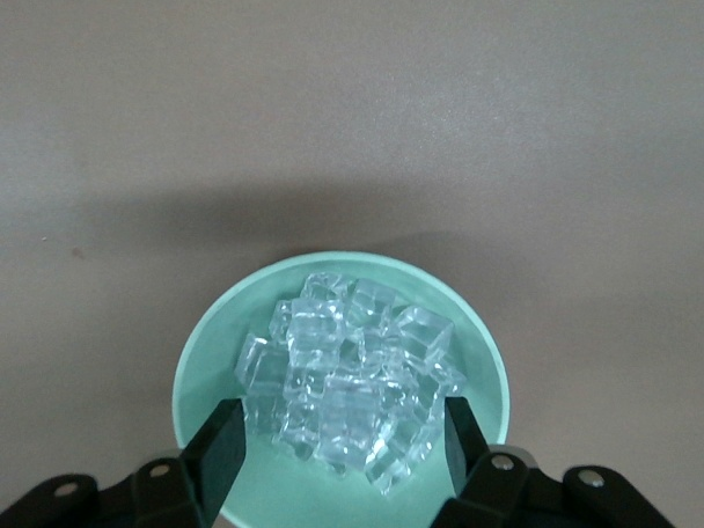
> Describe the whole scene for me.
A round, pale green container holding a heap of clear, ice-like cubes sits on a plain greyish surface. Two black gripper fingers reach in from the bottom corners, and soft shadows fall on the surface behind the container.
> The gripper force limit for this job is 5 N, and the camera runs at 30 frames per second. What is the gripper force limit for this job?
The gripper force limit is 5 N.
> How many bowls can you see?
There is one bowl.
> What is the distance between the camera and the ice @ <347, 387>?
The ice @ <347, 387> sits about 20.7 cm away.
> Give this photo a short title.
Clear cubes between gripper fingers
